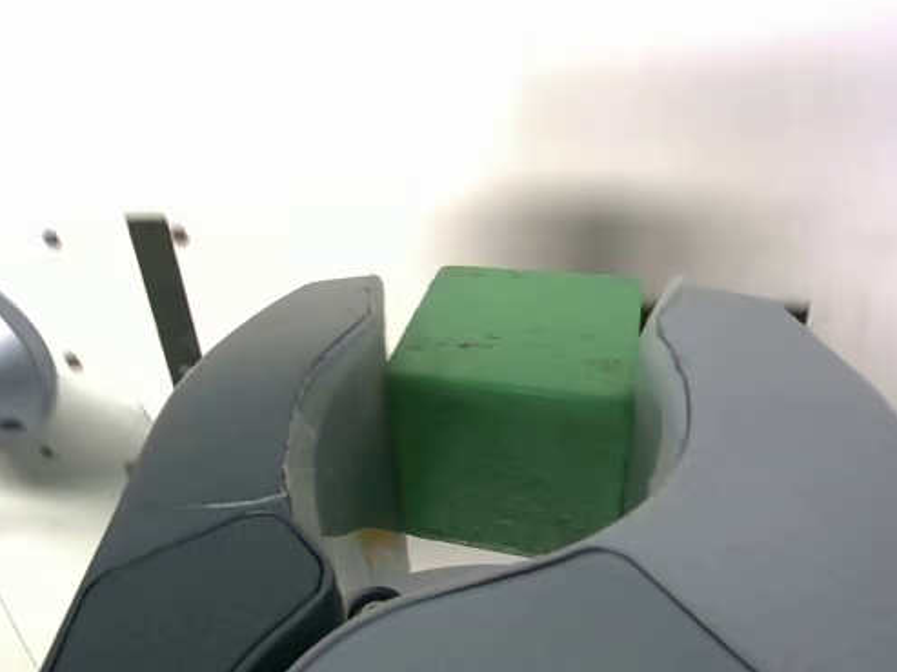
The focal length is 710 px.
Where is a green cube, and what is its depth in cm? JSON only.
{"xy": [512, 365], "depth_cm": 11.6}
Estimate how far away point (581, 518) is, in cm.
12.0
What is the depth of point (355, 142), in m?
0.281
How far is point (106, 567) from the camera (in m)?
0.073
